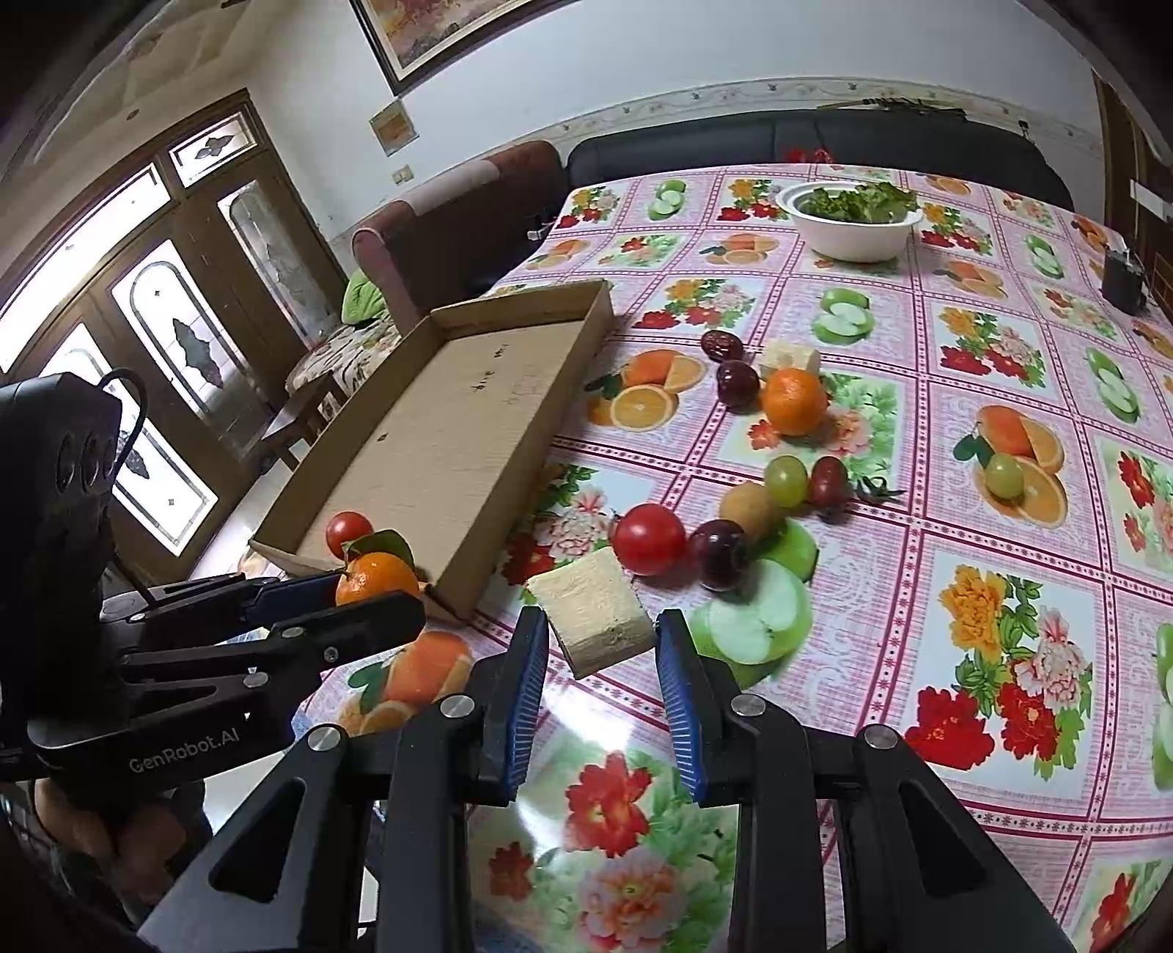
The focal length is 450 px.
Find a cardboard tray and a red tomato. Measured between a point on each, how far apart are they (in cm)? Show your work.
Cardboard tray: pixel (438, 448), depth ≈ 31.6 cm
Red tomato: pixel (649, 541), depth ≈ 18.8 cm
Difference in the image plane ≈ 15.1 cm
Depth difference = 31.6 - 18.8 = 12.8 cm
Straight-line distance = √(difference in the image plane² + depth difference²) = √(15.1² + 12.8²) = 19.8 cm
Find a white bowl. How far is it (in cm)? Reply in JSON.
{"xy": [861, 243], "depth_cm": 29.7}
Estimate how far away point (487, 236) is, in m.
1.395
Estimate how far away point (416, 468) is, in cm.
30.9
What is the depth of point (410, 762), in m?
0.061
